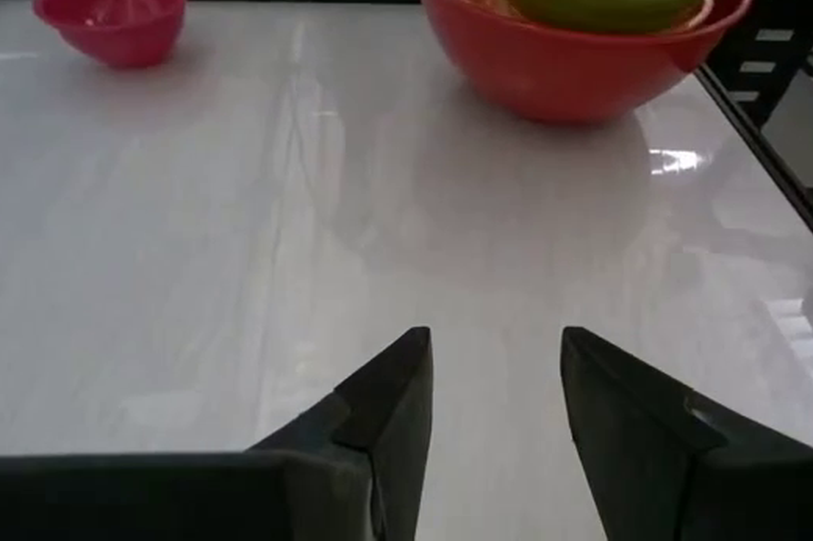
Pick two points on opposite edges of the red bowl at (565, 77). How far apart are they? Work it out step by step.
Actual size ≈ 18.6 cm
Opposite edges: (444, 50), (710, 50)
Size in the image = 710 - 444 = 266 px
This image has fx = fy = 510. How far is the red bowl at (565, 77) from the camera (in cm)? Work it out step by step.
Depth = focal length × actual size / size in the image = 510 × 18.6 / 266 = 35.7 cm
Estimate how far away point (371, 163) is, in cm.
38.1
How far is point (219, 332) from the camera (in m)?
0.280
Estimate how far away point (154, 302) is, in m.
0.291
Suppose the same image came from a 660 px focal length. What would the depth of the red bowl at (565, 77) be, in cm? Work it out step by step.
Depth = focal length × actual size / size in the image = 660 × 18.6 / 266 = 46.2 cm
